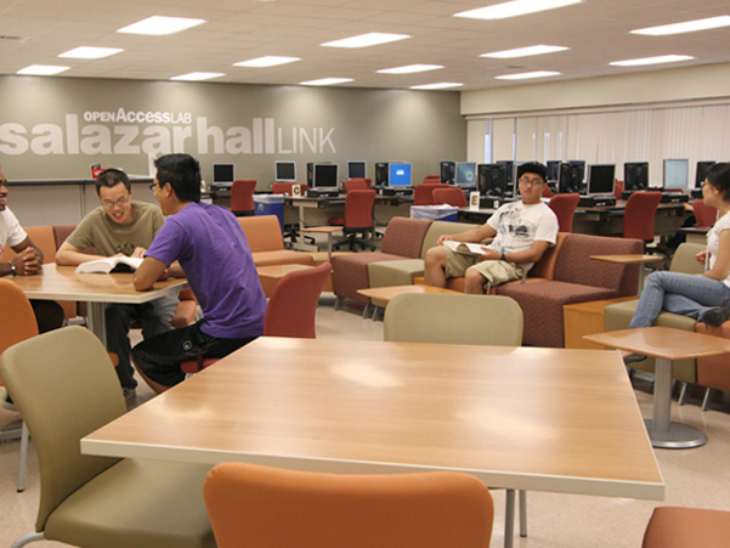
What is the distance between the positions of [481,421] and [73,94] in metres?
12.4

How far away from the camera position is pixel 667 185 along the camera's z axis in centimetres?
1101

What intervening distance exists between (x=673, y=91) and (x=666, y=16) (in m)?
5.17

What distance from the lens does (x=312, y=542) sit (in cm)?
107

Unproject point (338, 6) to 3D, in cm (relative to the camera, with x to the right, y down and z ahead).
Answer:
(-26, -259, 700)

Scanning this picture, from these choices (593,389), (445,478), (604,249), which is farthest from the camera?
(604,249)

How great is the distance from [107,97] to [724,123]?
10.5 m

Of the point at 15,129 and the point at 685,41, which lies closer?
the point at 685,41

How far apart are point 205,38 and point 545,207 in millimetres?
5327

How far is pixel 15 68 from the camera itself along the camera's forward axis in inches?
431

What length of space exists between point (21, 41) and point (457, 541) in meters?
9.19

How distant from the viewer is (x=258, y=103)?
45.9 ft

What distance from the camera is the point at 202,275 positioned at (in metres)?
2.93

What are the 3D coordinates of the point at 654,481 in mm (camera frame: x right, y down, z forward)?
(482, 346, 1218)

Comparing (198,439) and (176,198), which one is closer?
(198,439)

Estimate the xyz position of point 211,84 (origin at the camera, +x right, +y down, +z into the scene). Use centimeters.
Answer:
(-286, -354, 1343)

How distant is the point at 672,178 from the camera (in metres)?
10.9

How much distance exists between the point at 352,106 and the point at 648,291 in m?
11.8

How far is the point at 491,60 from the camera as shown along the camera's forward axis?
11054mm

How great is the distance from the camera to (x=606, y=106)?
13.7m

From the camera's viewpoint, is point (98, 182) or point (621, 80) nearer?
point (98, 182)

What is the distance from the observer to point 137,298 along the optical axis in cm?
289

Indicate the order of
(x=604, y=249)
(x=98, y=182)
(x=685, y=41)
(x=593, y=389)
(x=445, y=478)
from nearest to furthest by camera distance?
(x=445, y=478) → (x=593, y=389) → (x=98, y=182) → (x=604, y=249) → (x=685, y=41)
